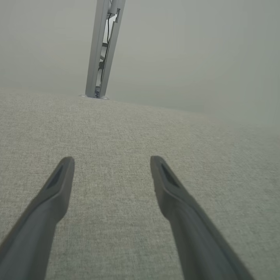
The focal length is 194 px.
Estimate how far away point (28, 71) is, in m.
0.580
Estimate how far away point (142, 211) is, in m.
0.165
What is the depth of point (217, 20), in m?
0.575
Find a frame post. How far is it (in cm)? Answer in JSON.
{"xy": [100, 50], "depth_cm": 58.2}
